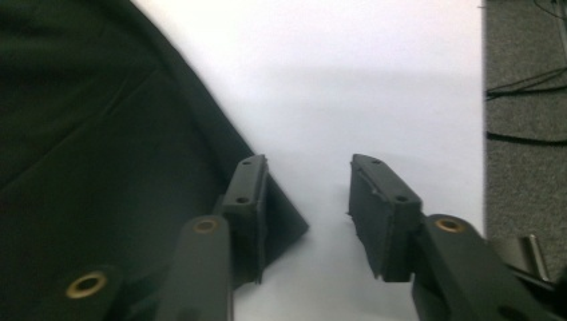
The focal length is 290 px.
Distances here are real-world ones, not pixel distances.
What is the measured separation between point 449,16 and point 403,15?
2.4cm

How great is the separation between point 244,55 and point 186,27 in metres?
0.049

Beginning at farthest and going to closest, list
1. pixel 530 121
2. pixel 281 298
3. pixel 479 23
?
pixel 530 121, pixel 479 23, pixel 281 298

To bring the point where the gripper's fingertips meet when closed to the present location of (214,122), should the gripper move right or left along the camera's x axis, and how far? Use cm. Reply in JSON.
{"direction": "left", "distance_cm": 4.1}

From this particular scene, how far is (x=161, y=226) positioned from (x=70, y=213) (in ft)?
0.143

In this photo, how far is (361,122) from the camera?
0.449ft

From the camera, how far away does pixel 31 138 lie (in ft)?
0.502

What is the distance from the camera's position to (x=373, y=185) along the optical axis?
8.0cm

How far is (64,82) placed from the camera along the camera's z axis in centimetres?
16.9

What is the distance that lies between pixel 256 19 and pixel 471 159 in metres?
0.140

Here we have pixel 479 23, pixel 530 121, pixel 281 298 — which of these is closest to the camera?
pixel 281 298

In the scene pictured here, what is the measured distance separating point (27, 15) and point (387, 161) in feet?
0.822

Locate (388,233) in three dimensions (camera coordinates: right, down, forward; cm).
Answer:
(2.6, 1.8, 7.1)

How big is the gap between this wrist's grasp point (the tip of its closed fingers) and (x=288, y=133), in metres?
0.036

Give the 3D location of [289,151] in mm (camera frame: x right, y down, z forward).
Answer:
(3, -4, 138)

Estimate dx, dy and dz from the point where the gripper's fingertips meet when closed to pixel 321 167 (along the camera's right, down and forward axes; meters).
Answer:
(0.009, -0.003, 0.020)

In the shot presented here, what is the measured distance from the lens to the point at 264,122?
0.147 m

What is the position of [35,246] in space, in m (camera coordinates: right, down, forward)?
(-0.102, 0.036, 0.118)

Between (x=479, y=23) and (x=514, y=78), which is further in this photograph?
(x=514, y=78)

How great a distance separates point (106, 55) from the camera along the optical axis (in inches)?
6.82

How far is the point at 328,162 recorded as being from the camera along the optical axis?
0.133m

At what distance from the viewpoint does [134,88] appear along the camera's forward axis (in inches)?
6.39

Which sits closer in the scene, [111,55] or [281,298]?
[281,298]

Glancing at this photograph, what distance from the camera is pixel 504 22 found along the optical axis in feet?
3.185

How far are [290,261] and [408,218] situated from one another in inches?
2.52

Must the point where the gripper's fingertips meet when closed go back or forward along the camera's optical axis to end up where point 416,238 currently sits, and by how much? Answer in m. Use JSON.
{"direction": "back", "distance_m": 0.043}
